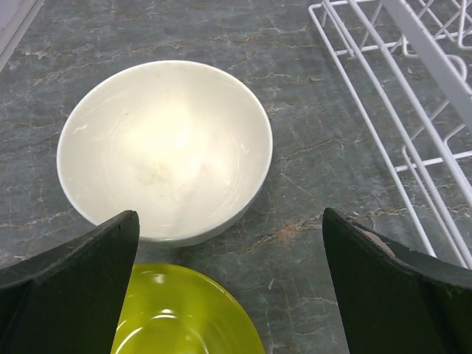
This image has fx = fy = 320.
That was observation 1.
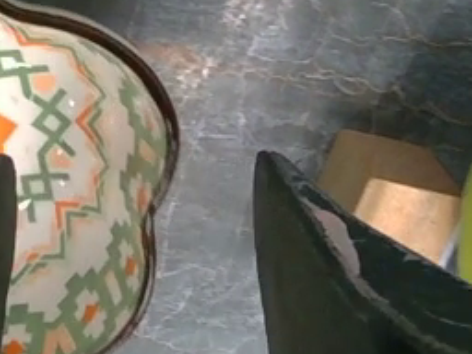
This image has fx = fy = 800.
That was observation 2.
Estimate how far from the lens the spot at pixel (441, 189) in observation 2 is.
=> Roughly 18.9 centimetres.
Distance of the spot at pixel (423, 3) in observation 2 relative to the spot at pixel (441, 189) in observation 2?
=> Roughly 4.3 centimetres.
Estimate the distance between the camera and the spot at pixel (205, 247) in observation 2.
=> Its depth is about 21.5 centimetres.
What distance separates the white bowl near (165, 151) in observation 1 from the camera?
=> 22.4 centimetres from the camera.
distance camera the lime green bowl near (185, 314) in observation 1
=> That's 18.4 centimetres.
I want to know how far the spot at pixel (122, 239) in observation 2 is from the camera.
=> Roughly 16.8 centimetres.
